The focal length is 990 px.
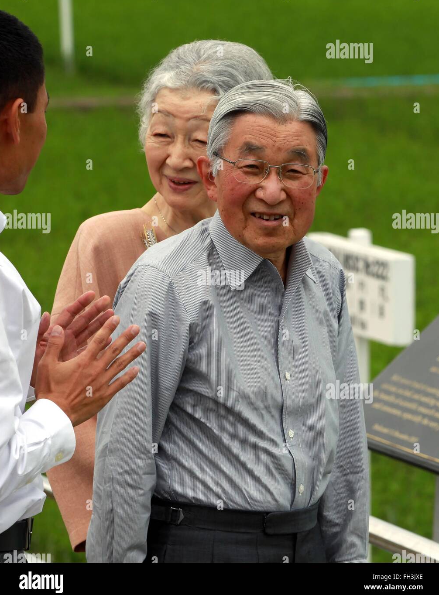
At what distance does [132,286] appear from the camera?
254 cm

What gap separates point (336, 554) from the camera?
280cm

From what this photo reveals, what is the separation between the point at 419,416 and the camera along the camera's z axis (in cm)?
376

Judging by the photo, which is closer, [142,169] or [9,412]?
[9,412]

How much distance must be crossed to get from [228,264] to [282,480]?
57cm

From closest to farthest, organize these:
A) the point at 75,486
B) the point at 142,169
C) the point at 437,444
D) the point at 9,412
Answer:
the point at 9,412 < the point at 75,486 < the point at 437,444 < the point at 142,169

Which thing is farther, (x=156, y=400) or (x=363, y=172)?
(x=363, y=172)

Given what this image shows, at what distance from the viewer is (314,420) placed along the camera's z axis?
259 cm

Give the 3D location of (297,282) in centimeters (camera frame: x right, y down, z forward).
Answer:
(21, -4, 265)

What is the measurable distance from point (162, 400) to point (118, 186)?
11.2 metres

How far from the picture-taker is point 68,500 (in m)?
3.07

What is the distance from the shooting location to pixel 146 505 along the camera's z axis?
2478 mm

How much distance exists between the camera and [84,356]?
235 centimetres

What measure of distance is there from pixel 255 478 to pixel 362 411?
1.70 feet

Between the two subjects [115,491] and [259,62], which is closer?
[115,491]

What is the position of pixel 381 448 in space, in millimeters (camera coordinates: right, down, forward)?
(618, 578, 3772)

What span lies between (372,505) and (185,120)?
3625 millimetres

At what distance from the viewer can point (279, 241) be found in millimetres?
2541

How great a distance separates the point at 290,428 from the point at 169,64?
1.32 m

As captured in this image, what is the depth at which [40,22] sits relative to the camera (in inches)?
827

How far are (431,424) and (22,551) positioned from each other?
1.77 metres

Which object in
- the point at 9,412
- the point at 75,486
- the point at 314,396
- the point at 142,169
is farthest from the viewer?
the point at 142,169

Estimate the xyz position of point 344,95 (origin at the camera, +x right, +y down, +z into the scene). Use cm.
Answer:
(221, -357, 1741)
